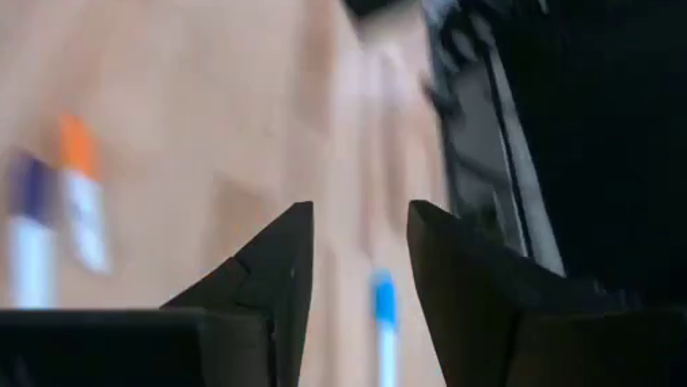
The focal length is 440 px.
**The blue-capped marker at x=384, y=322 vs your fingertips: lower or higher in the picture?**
lower

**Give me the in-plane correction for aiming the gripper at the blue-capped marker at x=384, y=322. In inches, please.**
1.3 right, then 6.9 down

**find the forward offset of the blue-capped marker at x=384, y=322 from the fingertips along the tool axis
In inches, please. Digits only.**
6.3

